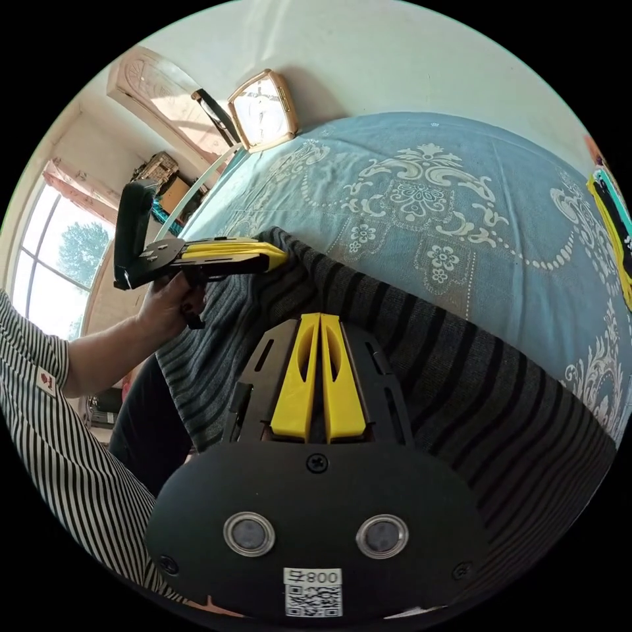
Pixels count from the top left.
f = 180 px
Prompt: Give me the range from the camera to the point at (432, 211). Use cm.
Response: About 17.4 cm.

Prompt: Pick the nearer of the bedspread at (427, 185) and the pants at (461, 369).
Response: The pants is closer.

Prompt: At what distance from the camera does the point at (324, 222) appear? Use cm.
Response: 24.2 cm.

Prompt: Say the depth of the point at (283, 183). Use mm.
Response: That's 343 mm.

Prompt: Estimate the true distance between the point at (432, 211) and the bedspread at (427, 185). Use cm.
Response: Approximately 5.9 cm.

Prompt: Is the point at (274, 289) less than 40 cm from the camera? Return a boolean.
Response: true

